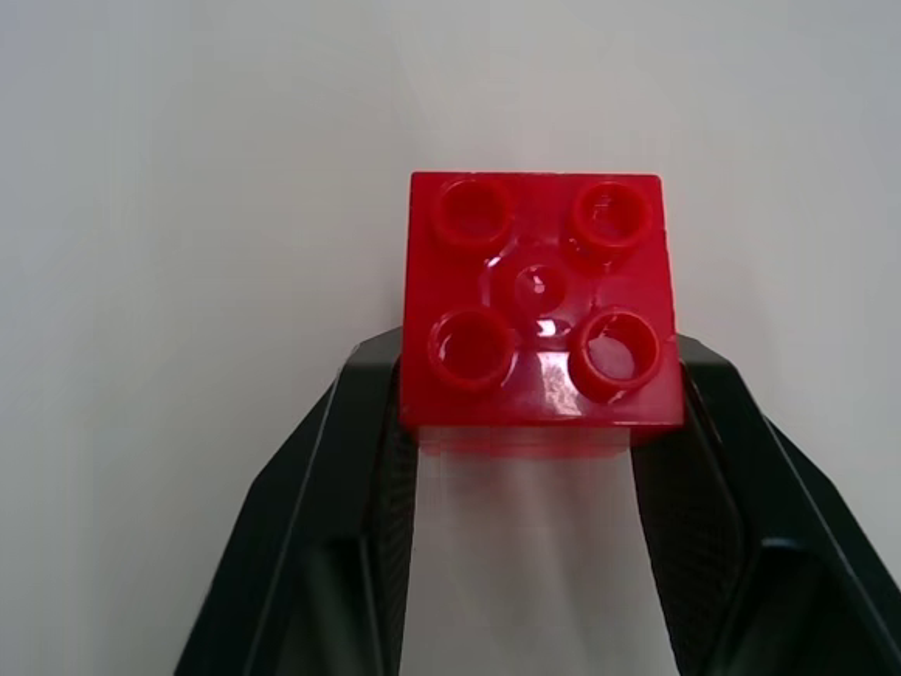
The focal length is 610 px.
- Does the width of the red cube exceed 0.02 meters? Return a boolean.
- true
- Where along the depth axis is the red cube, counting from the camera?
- Depth: 0.072 meters.
